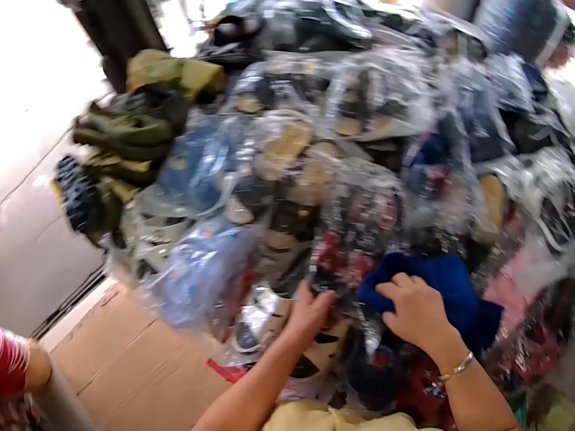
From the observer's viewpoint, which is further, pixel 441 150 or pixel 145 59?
pixel 145 59

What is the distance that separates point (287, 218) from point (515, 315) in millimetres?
475

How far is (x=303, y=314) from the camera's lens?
1.586 feet

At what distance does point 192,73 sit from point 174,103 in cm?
10.6

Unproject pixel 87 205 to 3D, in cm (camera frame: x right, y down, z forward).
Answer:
(-43.0, -1.3, 61.5)

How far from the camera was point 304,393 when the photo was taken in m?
0.531

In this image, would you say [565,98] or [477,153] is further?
[565,98]

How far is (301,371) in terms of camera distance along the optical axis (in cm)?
51.1

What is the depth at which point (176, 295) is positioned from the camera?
57.6cm

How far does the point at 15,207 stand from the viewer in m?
1.671

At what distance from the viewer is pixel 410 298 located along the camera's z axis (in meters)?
0.424

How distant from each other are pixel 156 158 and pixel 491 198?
27.79 inches

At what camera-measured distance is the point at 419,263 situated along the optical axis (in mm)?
506

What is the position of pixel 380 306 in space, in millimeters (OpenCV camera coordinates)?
(143, 140, 478)

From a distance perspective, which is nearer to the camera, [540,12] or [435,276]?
[435,276]

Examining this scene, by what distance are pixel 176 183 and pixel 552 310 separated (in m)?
0.834

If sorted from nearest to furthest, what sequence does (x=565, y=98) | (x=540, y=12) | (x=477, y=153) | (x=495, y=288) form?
1. (x=495, y=288)
2. (x=477, y=153)
3. (x=565, y=98)
4. (x=540, y=12)

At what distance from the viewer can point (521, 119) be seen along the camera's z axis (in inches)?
24.68

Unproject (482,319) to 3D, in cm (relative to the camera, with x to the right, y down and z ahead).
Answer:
(32.7, 18.0, 46.4)

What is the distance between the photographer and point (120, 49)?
0.847 m

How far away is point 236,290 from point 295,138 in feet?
1.018

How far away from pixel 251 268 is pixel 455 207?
0.395 metres

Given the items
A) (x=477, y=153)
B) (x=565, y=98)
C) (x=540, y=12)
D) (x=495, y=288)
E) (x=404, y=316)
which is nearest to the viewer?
(x=404, y=316)
